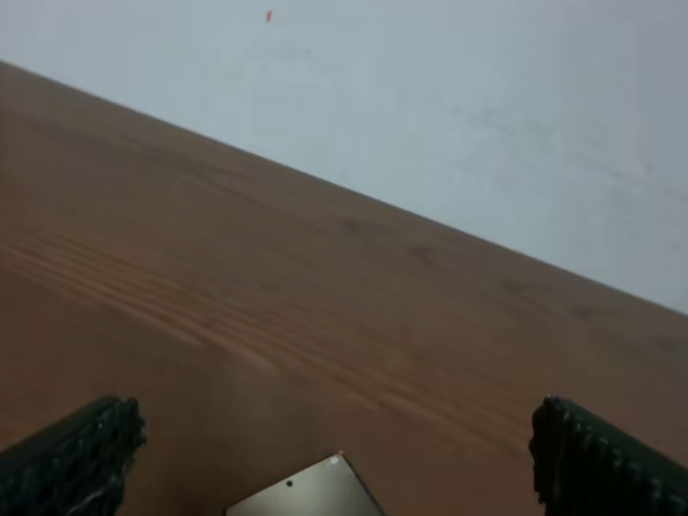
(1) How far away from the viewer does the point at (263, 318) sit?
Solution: 35.2 centimetres from the camera.
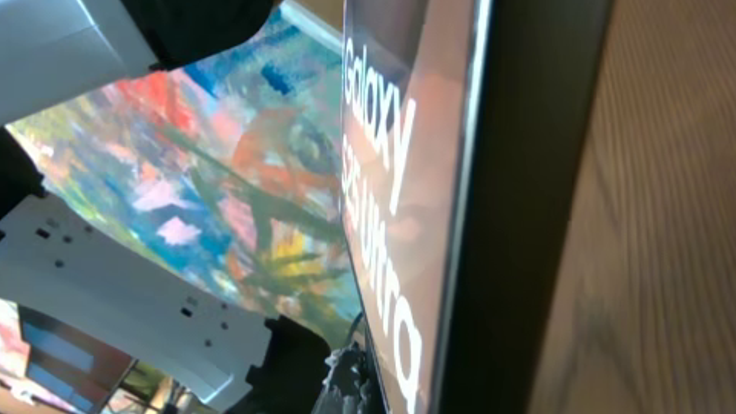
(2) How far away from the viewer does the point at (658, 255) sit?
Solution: 32.8 centimetres from the camera.
